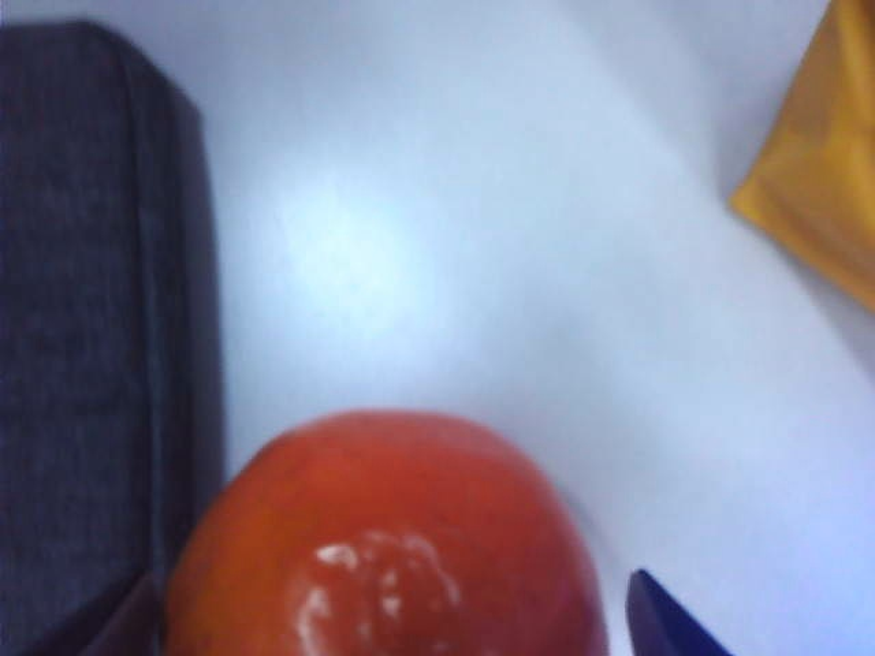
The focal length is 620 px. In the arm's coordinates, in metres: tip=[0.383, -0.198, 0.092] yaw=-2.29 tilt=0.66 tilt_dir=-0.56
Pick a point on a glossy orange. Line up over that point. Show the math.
Glossy orange: pixel (378, 533)
Going straight down, the gripper lands at: (388, 578)
Offset right in the image ≈ -0.001 m
Offset up in the image ≈ 0.007 m
Image right, in the arm's axes = (cos(yaw), sin(yaw)) = (cos(-2.29), sin(-2.29)) = (-0.659, -0.752)
Image up, in the arm's axes = (-sin(yaw), cos(yaw)) = (0.752, -0.659)
Move = offset right · image right + offset up · image up = -0.001 · (-0.659, -0.752) + 0.007 · (0.752, -0.659) = (0.006, -0.004) m
Target = tip + move = (0.383, -0.198) + (0.006, -0.004) = (0.389, -0.202) m
Length of the move = √(0.006² + (-0.004)²) = 0.007 m
Lined up to begin with (within 0.02 m)? 0.007 < 0.02, so yes
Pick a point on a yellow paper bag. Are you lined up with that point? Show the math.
Yellow paper bag: pixel (807, 192)
Going straight down, the gripper lands at: (388, 578)
Offset right in the image ≈ 0.078 m
Offset up in the image ≈ 0.072 m
Image right, in the arm's axes = (cos(yaw), sin(yaw)) = (cos(-2.29), sin(-2.29)) = (-0.659, -0.752)
Image up, in the arm's axes = (-sin(yaw), cos(yaw)) = (0.752, -0.659)
Move = offset right · image right + offset up · image up = 0.078 · (-0.659, -0.752) + 0.072 · (0.752, -0.659) = (0.003, -0.106) m
Target = tip + move = (0.383, -0.198) + (0.003, -0.106) = (0.386, -0.304) m
Length of the move = √(0.003² + (-0.106)²) = 0.106 m
Lined up (within 0.02 m)? 0.106 ≥ 0.02, so no
